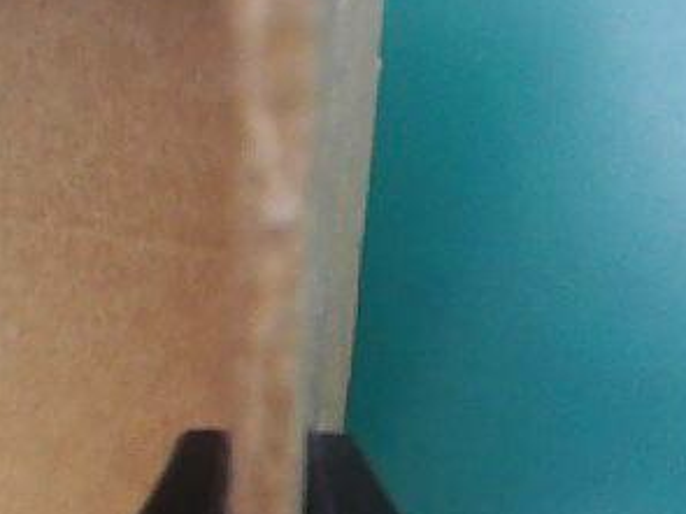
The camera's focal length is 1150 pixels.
Query: What's the camera depth reading for the spot at <463, 124>?
Result: approx. 0.224 metres
Query: dist the spot at <396, 31> to the spot at <380, 117>?
Result: approx. 0.017 metres
Query: From the camera, how far is the spot at <380, 117>?
Result: approx. 0.229 metres
Query: distance from camera to the spot at <545, 138>?
Result: approx. 0.220 metres
